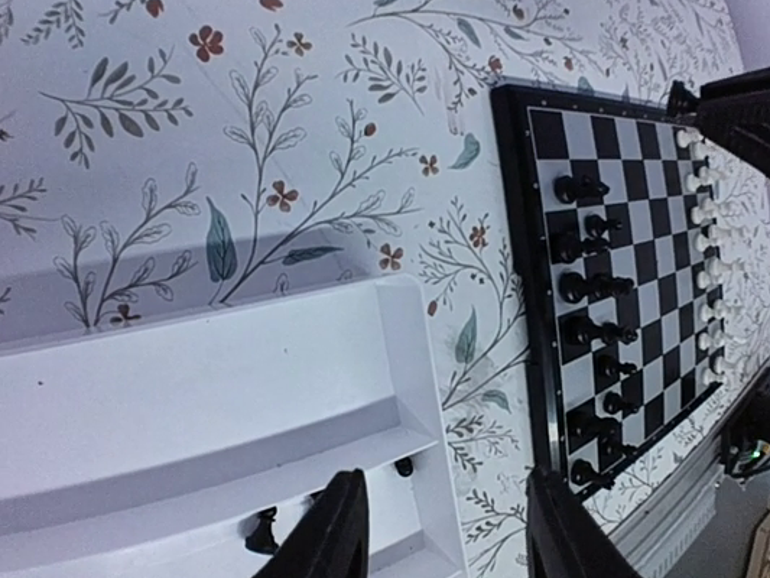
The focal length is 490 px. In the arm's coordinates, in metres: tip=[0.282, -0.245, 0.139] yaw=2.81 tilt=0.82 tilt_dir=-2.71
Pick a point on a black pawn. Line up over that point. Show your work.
Black pawn: at (259, 542)
Where the gripper would land: (263, 383)
Offset right in the picture: about -0.010 m
Offset up in the picture: about -0.072 m
Picture right, in the arm's axes = (cos(yaw), sin(yaw)) = (cos(2.81), sin(2.81)) = (-0.946, 0.326)
Picture up, in the arm's axes = (-sin(yaw), cos(yaw)) = (-0.326, -0.946)
Move = offset right * picture right + offset up * picture up = -0.010 * (-0.946, 0.326) + (-0.072) * (-0.326, -0.946) = (0.033, 0.065) m
New position = tip + move = (0.282, -0.245) + (0.033, 0.065) = (0.315, -0.180) m
Length of the move = sqrt(0.033^2 + 0.065^2) = 0.073 m
Lined up before the move (within 0.02 m)? 0.073 >= 0.02, so no
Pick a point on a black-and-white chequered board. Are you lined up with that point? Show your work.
Black-and-white chequered board: at (555, 133)
Where the gripper would land: (263, 383)
Offset right in the picture: about 0.172 m
Offset up in the picture: about 0.137 m
Picture right, in the arm's axes = (cos(yaw), sin(yaw)) = (cos(2.81), sin(2.81)) = (-0.946, 0.326)
Picture up, in the arm's axes = (-sin(yaw), cos(yaw)) = (-0.326, -0.946)
Move = offset right * picture right + offset up * picture up = 0.172 * (-0.946, 0.326) + 0.137 * (-0.326, -0.946) = (-0.207, -0.074) m
New position = tip + move = (0.282, -0.245) + (-0.207, -0.074) = (0.075, -0.319) m
Length of the move = sqrt((-0.207)^2 + (-0.074)^2) = 0.220 m
Lined up (within 0.02 m)? 0.220 >= 0.02, so no
